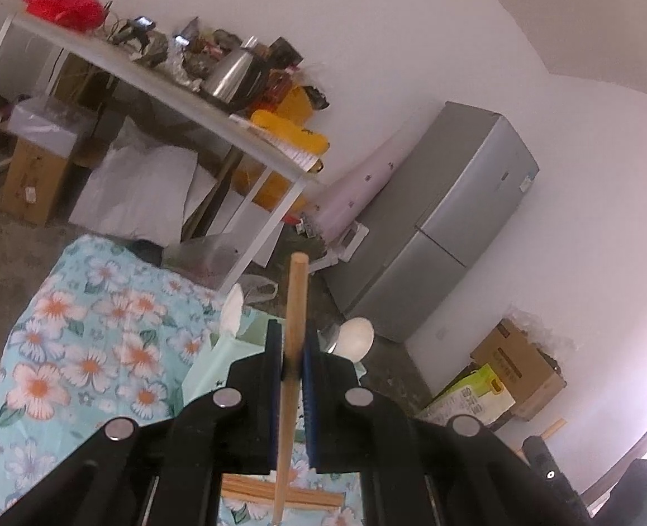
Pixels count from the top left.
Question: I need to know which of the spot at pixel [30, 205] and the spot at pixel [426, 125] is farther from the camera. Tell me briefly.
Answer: Looks like the spot at pixel [426, 125].

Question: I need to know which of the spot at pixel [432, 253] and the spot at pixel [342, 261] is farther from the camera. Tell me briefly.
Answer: Looks like the spot at pixel [342, 261].

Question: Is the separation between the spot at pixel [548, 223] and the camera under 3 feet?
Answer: nope

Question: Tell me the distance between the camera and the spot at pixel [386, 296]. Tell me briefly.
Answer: Close to 7.0 feet.

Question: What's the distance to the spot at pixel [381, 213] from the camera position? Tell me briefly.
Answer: Depth: 7.4 feet.

